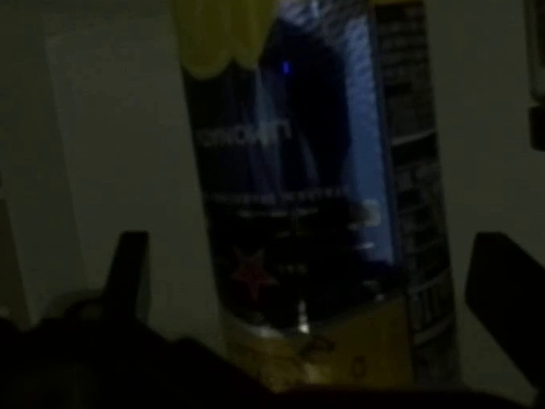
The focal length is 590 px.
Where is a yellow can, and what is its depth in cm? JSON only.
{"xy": [297, 137], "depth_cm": 13.1}
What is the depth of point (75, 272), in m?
0.436
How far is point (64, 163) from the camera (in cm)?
43.8
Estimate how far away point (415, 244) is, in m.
0.136
